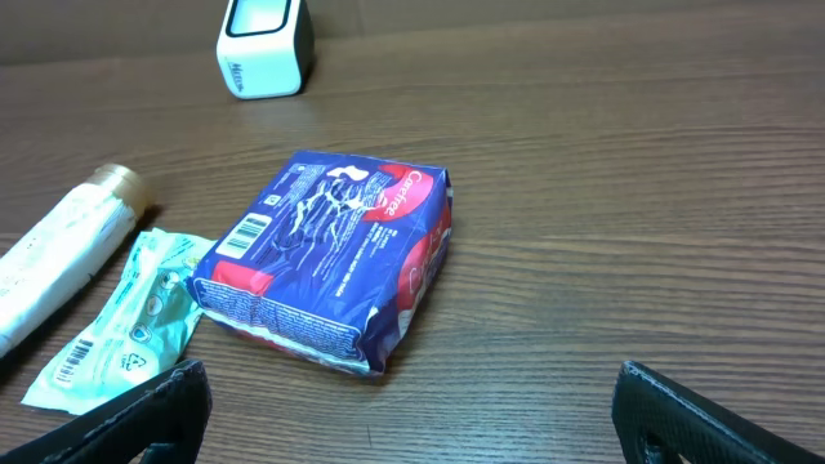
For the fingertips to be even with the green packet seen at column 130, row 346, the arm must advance 0.111 m.
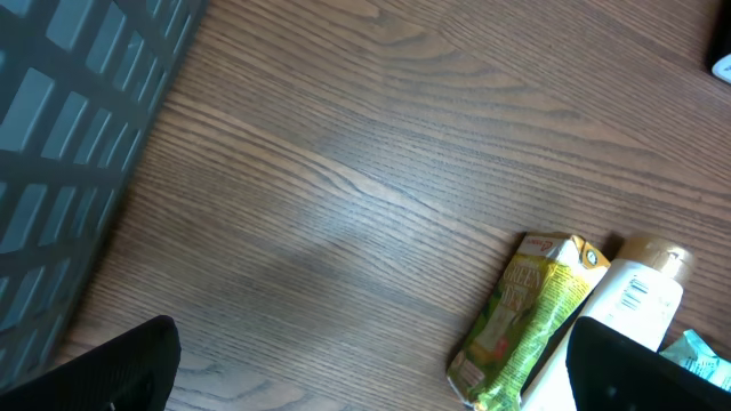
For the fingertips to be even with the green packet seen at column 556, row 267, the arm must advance 0.130 m.
